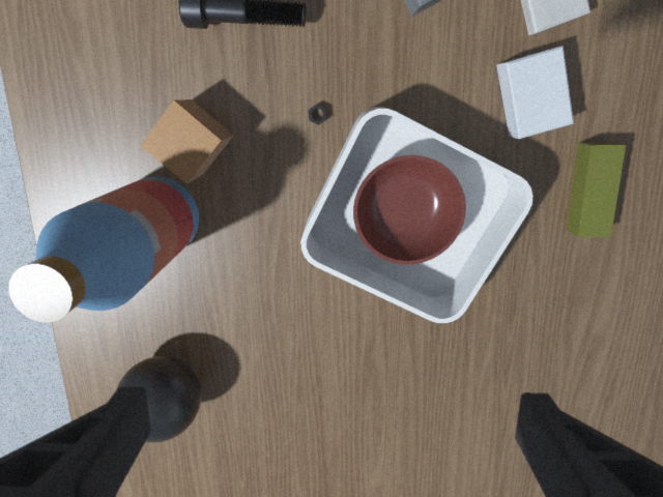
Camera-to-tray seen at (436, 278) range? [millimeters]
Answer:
~389 mm.
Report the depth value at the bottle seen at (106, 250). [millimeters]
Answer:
~260 mm.
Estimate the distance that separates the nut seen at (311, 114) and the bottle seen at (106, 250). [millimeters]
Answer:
~169 mm.
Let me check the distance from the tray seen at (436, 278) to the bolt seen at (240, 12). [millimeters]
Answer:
~238 mm.
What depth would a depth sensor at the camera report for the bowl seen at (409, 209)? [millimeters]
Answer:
~368 mm.
